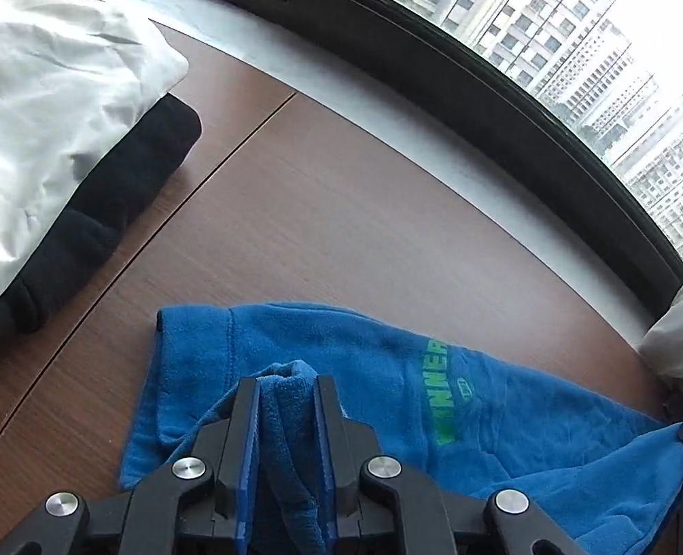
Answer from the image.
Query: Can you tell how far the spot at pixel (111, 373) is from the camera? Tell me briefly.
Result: Measured from the camera, the spot at pixel (111, 373) is 7.7 in away.
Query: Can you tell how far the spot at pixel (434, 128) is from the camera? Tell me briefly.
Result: Measured from the camera, the spot at pixel (434, 128) is 18.7 in away.
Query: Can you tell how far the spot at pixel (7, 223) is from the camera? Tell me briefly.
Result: Measured from the camera, the spot at pixel (7, 223) is 5.4 in away.
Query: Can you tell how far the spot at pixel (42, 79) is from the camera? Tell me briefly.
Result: Measured from the camera, the spot at pixel (42, 79) is 6.8 in away.
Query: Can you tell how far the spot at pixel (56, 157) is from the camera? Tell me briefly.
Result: Measured from the camera, the spot at pixel (56, 157) is 6.1 in away.
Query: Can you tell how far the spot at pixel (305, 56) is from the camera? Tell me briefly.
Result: Measured from the camera, the spot at pixel (305, 56) is 17.4 in away.
